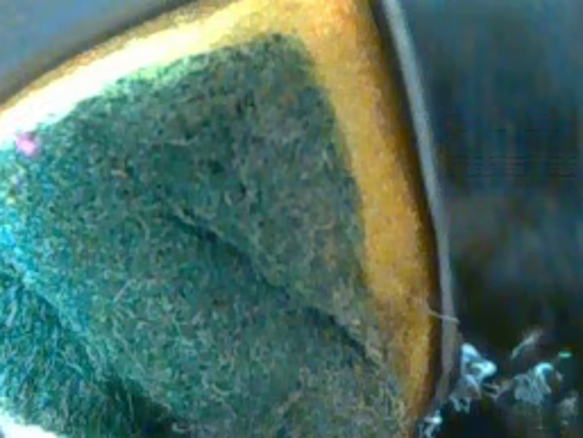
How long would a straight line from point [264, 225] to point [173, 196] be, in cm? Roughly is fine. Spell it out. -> one centimetre
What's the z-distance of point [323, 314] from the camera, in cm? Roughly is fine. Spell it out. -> seven centimetres
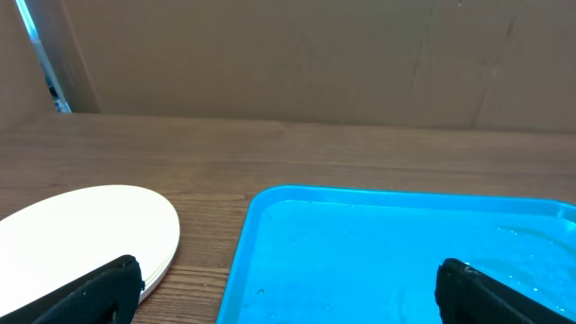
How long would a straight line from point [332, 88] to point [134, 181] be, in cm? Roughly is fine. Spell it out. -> thirty-eight centimetres
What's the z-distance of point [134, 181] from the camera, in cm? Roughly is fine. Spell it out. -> forty-three centimetres
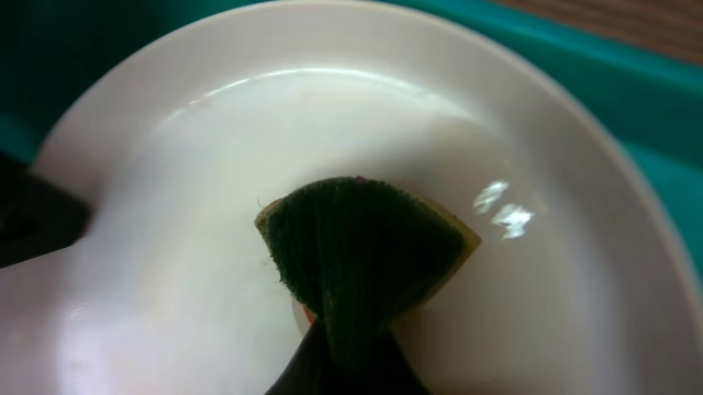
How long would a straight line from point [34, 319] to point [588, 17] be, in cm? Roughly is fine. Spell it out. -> nineteen centimetres
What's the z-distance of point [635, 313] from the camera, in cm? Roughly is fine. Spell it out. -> eight centimetres
